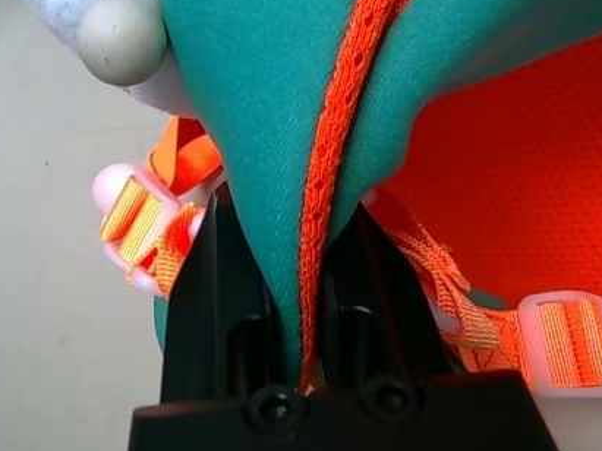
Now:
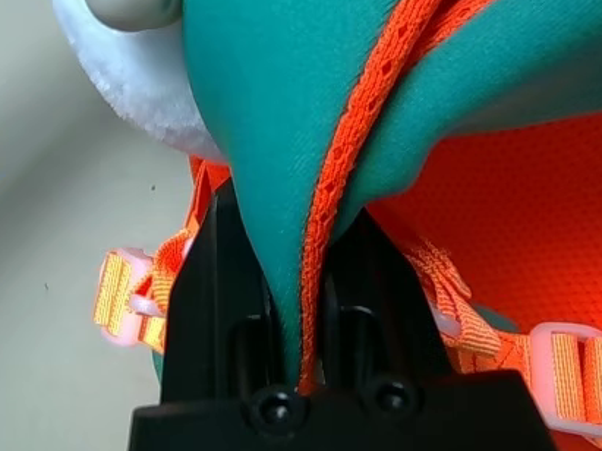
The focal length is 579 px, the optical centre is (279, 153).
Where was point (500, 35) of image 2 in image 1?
moved
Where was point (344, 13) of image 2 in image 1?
moved
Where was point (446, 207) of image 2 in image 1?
hidden
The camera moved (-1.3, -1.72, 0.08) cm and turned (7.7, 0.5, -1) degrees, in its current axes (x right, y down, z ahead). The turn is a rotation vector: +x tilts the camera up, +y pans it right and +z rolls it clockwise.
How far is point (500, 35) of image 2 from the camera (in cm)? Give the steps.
Match in image 1: it moved, so can't triangulate
Depth ≈ 6.8 cm
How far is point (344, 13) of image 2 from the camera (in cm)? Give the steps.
Match in image 1: it moved, so can't triangulate
Depth ≈ 7.2 cm
